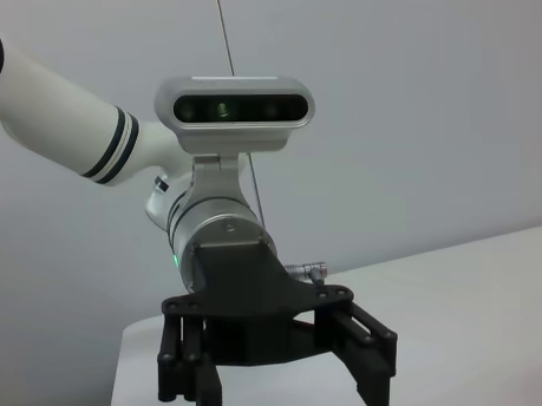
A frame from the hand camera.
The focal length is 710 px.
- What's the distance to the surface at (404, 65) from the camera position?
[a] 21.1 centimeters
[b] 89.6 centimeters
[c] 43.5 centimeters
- [b] 89.6 centimeters
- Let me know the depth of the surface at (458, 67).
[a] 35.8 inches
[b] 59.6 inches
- [a] 35.8 inches
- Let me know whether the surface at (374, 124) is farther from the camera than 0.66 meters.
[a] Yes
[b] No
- [a] Yes
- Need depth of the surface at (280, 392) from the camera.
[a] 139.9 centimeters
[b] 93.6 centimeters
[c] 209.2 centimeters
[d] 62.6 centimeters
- [d] 62.6 centimeters
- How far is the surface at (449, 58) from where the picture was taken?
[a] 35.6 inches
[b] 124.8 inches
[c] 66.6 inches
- [a] 35.6 inches
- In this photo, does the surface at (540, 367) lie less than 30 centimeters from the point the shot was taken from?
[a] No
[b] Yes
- [a] No
